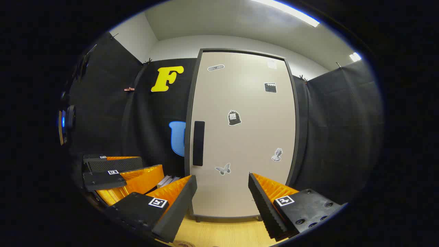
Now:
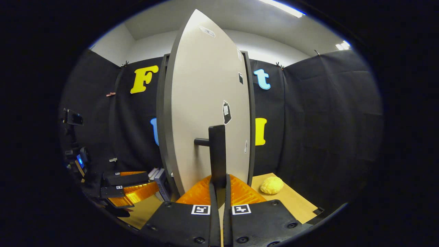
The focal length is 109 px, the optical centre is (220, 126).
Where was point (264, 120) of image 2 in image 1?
hidden
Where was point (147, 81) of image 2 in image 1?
[171, 81]
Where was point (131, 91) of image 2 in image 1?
[152, 89]
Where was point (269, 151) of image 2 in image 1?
hidden
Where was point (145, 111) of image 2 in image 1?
[164, 112]
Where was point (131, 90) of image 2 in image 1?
[152, 88]
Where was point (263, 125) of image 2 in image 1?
hidden
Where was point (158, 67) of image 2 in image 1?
[183, 68]
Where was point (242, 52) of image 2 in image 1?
[281, 59]
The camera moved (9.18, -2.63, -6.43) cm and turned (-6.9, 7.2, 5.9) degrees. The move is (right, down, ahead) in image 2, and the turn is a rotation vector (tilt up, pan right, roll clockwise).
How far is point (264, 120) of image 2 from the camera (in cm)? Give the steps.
Match in image 1: hidden, so can't triangulate
Depth by eye ≈ 110.0 cm
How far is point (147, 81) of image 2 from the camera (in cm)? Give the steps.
Match in image 1: (171, 81)
Lens distortion: too large to triangulate
Depth by eye ≈ 79.4 cm
